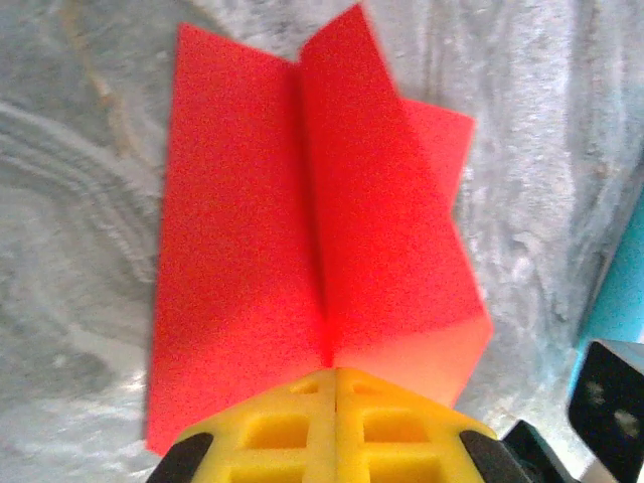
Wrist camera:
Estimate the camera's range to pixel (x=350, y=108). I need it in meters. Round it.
around 0.09 meters
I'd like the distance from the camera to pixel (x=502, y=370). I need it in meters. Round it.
around 0.23 meters
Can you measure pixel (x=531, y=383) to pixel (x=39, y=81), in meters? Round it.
around 0.30 meters
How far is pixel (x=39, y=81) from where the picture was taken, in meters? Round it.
around 0.07 meters
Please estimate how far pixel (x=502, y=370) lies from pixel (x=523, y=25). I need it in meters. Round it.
around 0.18 meters
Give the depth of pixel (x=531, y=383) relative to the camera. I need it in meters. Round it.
around 0.26 meters
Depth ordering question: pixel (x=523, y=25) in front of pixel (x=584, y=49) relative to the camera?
yes
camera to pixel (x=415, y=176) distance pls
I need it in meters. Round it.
around 0.09 meters
